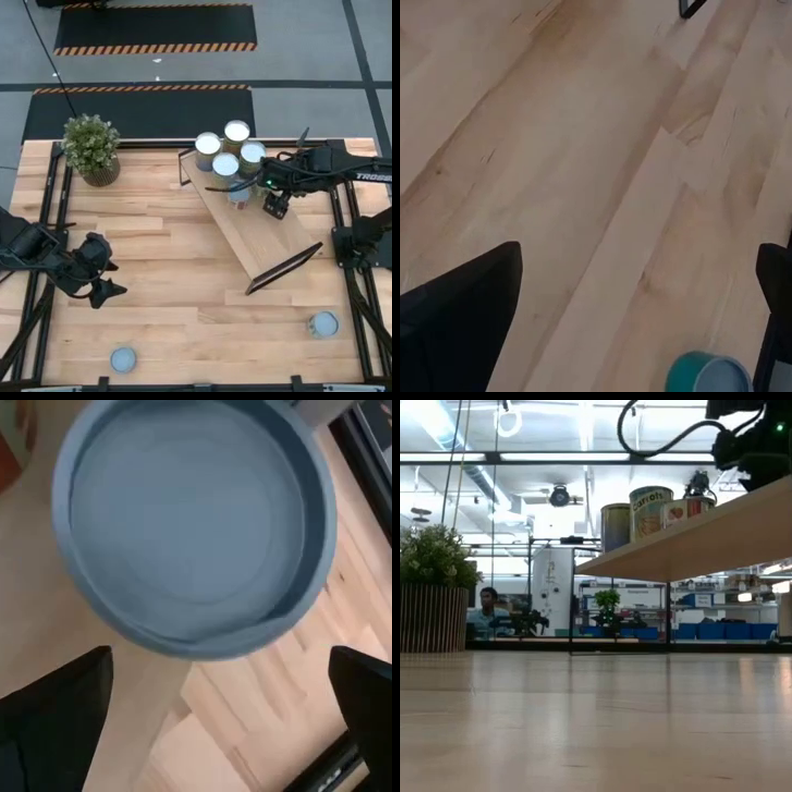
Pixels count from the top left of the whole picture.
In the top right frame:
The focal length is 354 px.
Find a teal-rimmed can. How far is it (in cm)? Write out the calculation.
Position in the image: (709, 374)
Edges: (669, 371), (745, 371)
Apparent span = 745 - 669 = 76 px
Real span ≈ 6.1 cm
Distance from the camera = focal length * real span / apparent span = 354 * 6.1 / 76 = 28.4 cm
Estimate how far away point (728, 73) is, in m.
0.407
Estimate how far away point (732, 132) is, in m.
0.388
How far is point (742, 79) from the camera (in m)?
0.417
